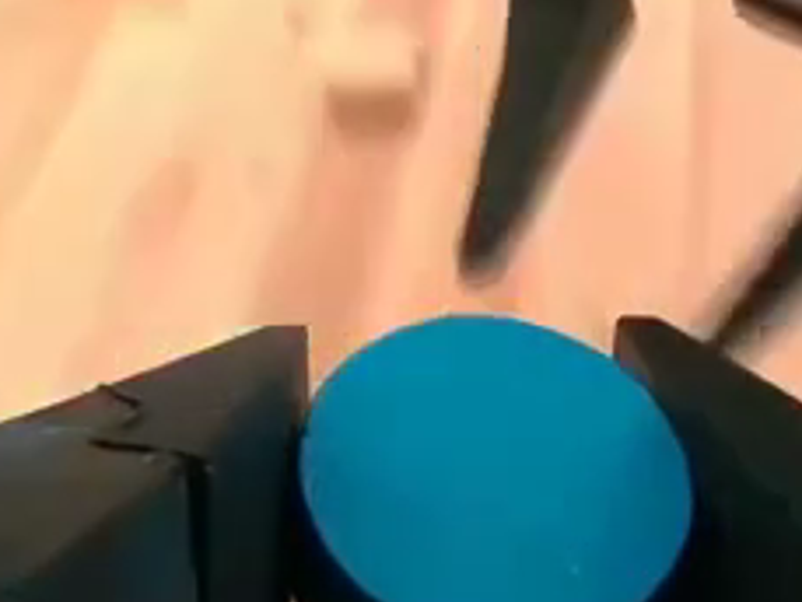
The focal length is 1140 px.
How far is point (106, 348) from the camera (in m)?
0.34
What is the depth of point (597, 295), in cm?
33.1
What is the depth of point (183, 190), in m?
0.38
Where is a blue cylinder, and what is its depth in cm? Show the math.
Pixel: (492, 453)
Edges: (302, 558), (677, 558)
Size in pixels = 677 - 302 = 375 px
Actual size ≈ 2.6 cm
Depth = focal length * actual size / size in pixels = 1140 * 2.6 / 375 = 7.9 cm
